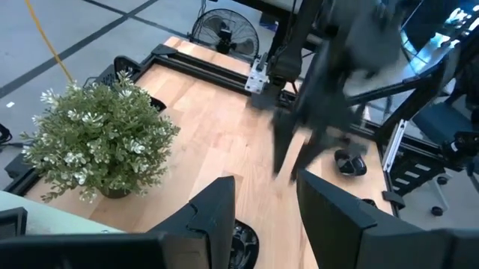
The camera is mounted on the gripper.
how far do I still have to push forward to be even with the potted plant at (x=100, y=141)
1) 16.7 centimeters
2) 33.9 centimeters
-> 1
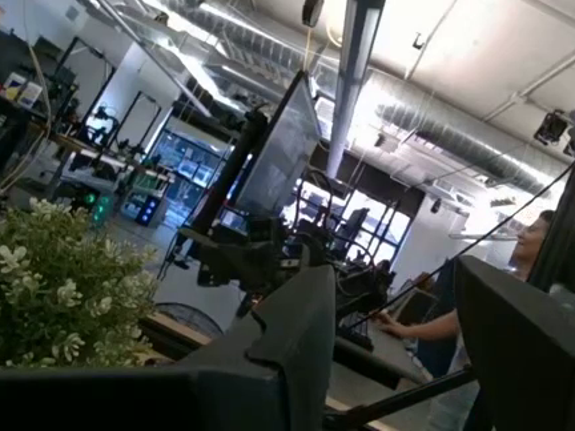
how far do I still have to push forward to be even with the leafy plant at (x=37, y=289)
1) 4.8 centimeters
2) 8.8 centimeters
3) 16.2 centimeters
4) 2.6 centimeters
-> 3
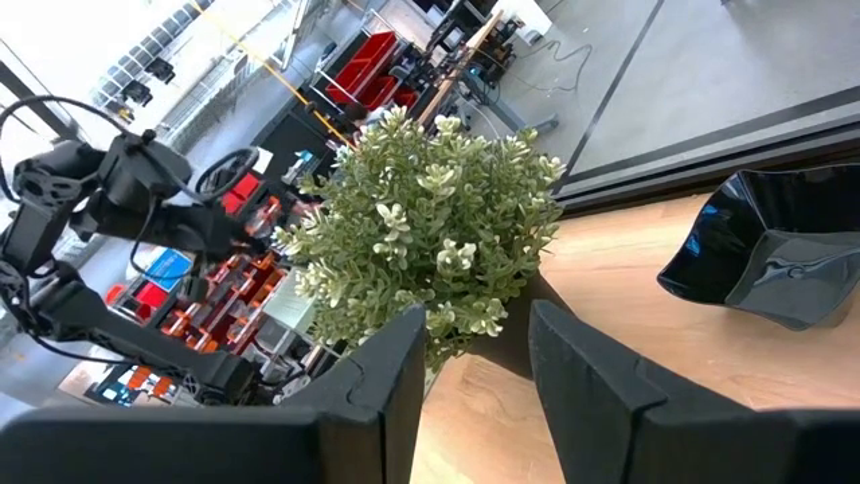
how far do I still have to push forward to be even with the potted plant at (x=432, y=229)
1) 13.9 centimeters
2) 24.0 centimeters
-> 1
